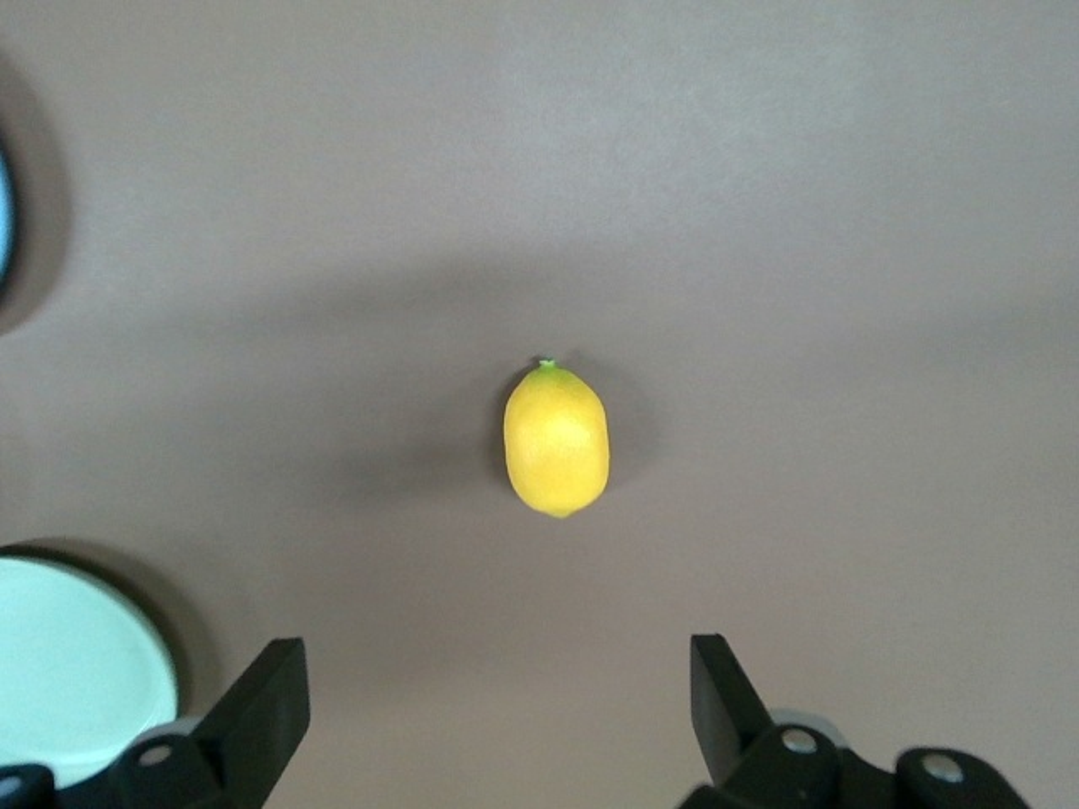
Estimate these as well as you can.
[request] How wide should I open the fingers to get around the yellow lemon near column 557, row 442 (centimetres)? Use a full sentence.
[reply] Measured across, the yellow lemon near column 557, row 442 comes to 5.9cm.
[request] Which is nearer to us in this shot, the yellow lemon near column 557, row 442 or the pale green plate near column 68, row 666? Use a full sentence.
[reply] Measured from the camera, the closer of the yellow lemon near column 557, row 442 and the pale green plate near column 68, row 666 is the yellow lemon.
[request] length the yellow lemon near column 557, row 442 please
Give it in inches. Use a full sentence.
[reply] End to end, the yellow lemon near column 557, row 442 spans about 3.4in.
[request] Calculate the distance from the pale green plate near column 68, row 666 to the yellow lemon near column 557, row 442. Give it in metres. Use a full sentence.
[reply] Between the pale green plate near column 68, row 666 and the yellow lemon near column 557, row 442, the distance is 0.391m.
